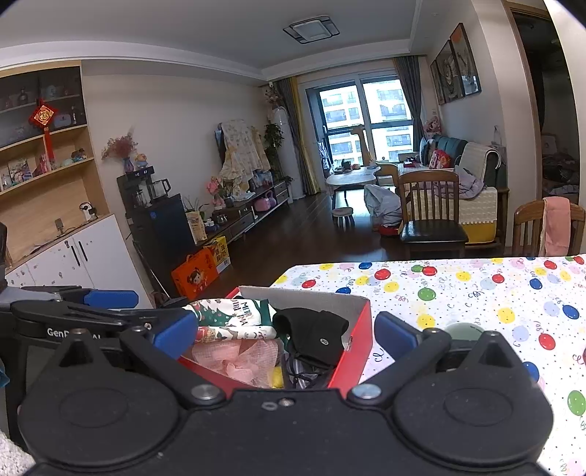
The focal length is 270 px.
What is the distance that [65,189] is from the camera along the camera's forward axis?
62.04 inches

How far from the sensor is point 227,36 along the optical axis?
2.39m

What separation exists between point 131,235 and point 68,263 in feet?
2.90

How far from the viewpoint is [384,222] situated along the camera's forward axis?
8.324 feet

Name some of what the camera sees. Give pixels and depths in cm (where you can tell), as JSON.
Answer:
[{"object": "pale green mug", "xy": [465, 330], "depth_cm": 34.0}, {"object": "red cardboard box", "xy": [361, 330], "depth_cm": 38.4}, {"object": "Christmas-print cloth", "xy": [234, 319], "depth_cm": 45.4}, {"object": "pink mesh cloth", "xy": [238, 359]}]

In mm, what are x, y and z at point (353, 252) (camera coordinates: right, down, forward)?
(608, 19, 2489)

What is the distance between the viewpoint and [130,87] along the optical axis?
2033 mm

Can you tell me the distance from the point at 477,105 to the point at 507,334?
2474 mm

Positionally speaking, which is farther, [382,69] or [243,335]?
[382,69]

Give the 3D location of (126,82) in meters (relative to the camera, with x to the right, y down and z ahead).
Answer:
(-1.604, -1.664, 1.976)

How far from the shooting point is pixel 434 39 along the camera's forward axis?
7.568 ft

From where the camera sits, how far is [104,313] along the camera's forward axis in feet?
0.43

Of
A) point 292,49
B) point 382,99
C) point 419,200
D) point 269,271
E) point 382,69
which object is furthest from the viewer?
point 382,99

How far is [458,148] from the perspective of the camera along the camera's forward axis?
232.6 centimetres

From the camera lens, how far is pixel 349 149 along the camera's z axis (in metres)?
4.80

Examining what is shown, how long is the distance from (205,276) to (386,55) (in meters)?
4.10

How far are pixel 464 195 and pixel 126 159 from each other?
2.72 m

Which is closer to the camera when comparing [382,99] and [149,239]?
[149,239]
